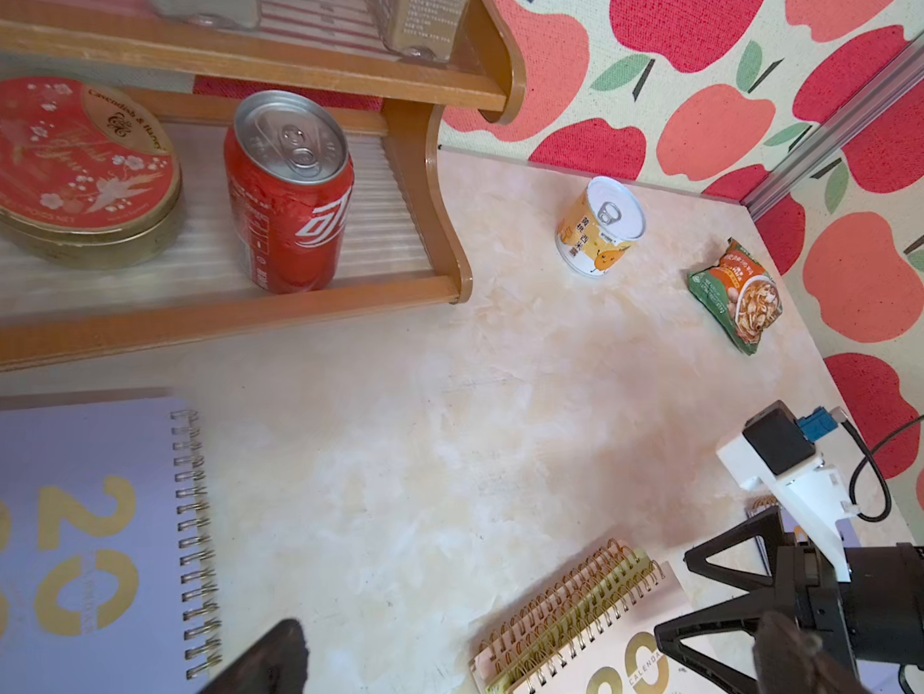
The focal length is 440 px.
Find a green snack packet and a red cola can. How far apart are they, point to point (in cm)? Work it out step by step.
Green snack packet: pixel (735, 289), depth ≈ 55.2 cm
Red cola can: pixel (288, 157), depth ≈ 22.8 cm
Gap across the image ≈ 38.7 cm
Depth gap = 55.2 − 22.8 = 32.4 cm
Total distance = √(gap across the image² + depth gap²) = √(38.7² + 32.4²) = 50.5 cm
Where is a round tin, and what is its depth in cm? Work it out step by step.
Location: (55, 152)
Edges: (60, 75), (60, 263)
Apparent size = 263 − 75 = 188 px
True size ≈ 10.2 cm
Depth = focal length × true size / apparent size = 440 × 10.2 / 188 = 23.9 cm
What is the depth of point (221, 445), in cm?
26.8
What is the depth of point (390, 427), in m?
0.319
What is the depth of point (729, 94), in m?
0.565
